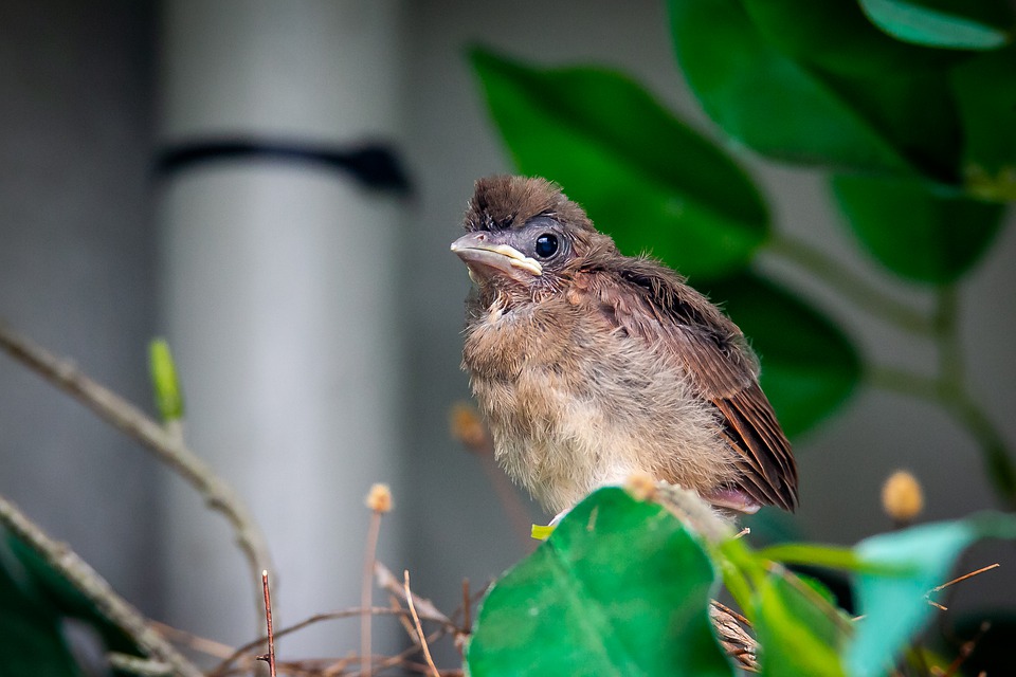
1. The spot at (146, 85) vs the spot at (784, 141), which is nearer the lens? Reply in plain English.
Of the spot at (784, 141) and the spot at (146, 85), the one nearer the lens is the spot at (784, 141).
2. Does the green leaf near (627, 163) appear closer to the camera than the spot at (783, 488) in this picture?
no
3. Quick one: depth of the spot at (632, 378) (mm)? Reply in plain English.
The spot at (632, 378) sits 242 mm from the camera.
